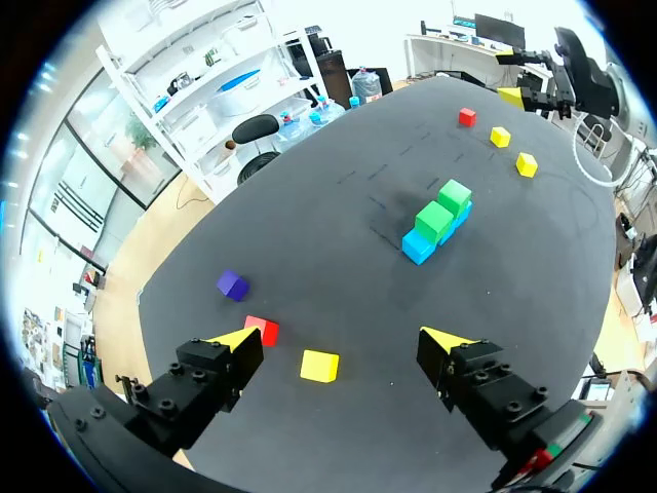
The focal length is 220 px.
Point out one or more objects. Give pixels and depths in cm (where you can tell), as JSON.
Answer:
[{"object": "red cube", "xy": [262, 329]}, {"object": "yellow cube", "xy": [319, 366], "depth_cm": 19.1}, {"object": "purple cube", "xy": [233, 287], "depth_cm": 26.2}]

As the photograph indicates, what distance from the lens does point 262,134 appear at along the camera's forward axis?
103.0 centimetres

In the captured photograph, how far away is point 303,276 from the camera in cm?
27.6

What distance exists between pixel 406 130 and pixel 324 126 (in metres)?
0.19

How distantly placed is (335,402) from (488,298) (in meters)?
0.21

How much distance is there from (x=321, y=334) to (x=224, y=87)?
1655 mm

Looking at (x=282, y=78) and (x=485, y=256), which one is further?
(x=282, y=78)

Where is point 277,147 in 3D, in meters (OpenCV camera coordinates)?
(-0.390, -0.663, 1.231)

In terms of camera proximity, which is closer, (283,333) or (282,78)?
(283,333)

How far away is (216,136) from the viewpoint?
3.571ft

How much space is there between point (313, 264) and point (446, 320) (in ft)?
0.58

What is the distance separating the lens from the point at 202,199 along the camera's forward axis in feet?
5.82

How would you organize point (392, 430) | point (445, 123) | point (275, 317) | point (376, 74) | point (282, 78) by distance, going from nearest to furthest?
point (392, 430) → point (275, 317) → point (445, 123) → point (282, 78) → point (376, 74)

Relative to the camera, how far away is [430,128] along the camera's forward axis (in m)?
0.36

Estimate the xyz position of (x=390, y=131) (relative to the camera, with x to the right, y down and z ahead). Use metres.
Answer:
(0.104, -0.240, 0.380)

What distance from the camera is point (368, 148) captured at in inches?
14.50

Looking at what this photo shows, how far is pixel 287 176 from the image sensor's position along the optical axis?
0.38 meters

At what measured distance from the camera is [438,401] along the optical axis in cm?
16.9
